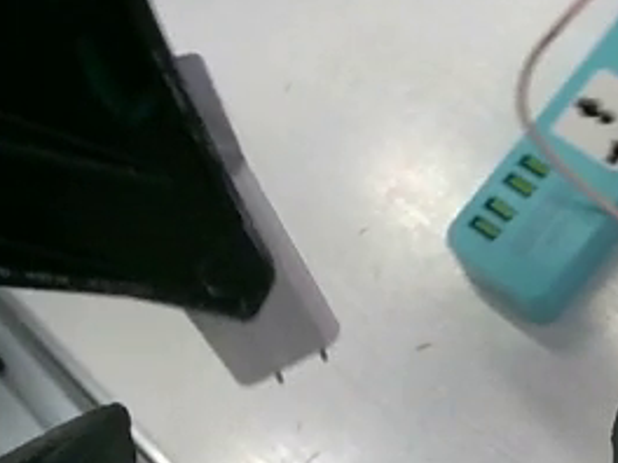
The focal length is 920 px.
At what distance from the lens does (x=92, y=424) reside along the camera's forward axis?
0.443 ft

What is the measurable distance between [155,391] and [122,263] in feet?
0.845

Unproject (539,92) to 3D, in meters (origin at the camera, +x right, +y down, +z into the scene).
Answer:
(0.101, -0.061, 0.402)

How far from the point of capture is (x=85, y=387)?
0.437m

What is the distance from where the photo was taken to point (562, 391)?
1.149 ft

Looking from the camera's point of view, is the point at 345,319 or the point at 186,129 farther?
the point at 345,319

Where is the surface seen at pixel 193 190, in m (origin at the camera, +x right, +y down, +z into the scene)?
(-0.021, -0.007, 0.174)

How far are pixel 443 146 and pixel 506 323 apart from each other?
0.291ft

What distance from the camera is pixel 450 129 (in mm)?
412

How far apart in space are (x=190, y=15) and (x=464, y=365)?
0.242 meters

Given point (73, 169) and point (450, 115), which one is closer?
point (73, 169)

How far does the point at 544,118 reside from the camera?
1.191ft

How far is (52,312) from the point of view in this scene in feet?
1.508

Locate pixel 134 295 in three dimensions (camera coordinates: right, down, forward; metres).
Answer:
(-0.033, 0.013, 0.181)

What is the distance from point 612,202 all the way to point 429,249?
0.085m

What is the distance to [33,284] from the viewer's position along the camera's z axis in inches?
6.58

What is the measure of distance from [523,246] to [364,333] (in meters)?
0.083

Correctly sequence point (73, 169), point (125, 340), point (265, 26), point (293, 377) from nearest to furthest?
point (73, 169)
point (293, 377)
point (125, 340)
point (265, 26)

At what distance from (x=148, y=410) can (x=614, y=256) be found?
8.49 inches

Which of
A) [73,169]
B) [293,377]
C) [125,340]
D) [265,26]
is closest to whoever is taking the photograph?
[73,169]

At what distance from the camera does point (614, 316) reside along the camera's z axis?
13.90 inches

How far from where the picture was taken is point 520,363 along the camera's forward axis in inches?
14.21

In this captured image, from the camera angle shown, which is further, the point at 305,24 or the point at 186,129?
the point at 305,24
